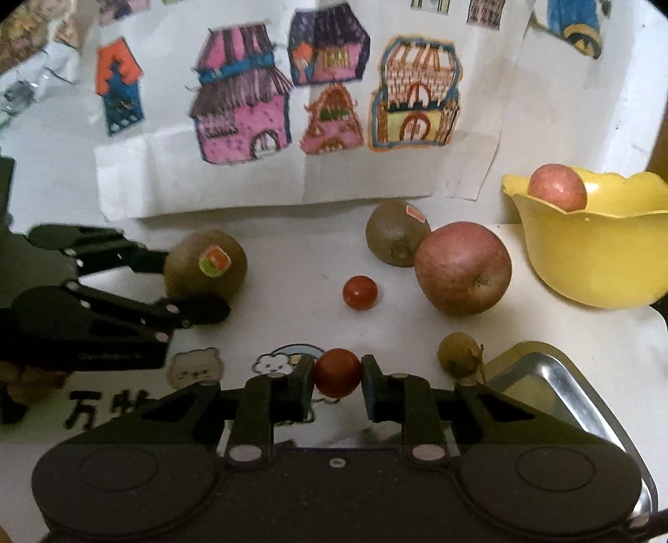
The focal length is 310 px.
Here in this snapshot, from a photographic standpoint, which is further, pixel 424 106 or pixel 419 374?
pixel 424 106

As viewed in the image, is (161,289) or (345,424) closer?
(345,424)

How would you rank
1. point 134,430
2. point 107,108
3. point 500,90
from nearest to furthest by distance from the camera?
point 134,430, point 107,108, point 500,90

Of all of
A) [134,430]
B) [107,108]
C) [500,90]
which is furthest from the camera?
[500,90]

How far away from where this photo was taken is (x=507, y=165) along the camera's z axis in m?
0.282

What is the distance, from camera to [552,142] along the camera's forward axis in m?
0.266

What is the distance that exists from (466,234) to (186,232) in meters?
0.238

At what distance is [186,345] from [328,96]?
209mm

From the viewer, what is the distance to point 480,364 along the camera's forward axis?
178 mm

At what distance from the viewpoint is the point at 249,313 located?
22.4 centimetres

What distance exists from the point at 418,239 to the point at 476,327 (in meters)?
0.083

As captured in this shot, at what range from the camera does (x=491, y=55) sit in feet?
0.629

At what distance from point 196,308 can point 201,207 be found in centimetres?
10.7

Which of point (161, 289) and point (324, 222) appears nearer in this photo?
point (161, 289)

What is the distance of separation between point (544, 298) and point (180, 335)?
0.314 metres

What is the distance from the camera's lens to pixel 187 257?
0.192 metres

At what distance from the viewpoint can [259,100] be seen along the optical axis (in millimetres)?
197

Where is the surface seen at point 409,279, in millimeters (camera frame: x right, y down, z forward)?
(60, -7, 255)

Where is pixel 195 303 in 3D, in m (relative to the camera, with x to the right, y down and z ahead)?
(-0.088, 0.010, 0.181)

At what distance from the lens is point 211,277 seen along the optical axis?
19.6cm

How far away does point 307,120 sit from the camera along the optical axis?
0.701ft

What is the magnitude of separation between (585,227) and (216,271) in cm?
25.5

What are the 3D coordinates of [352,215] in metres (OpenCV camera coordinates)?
(0.015, -0.069, 0.291)
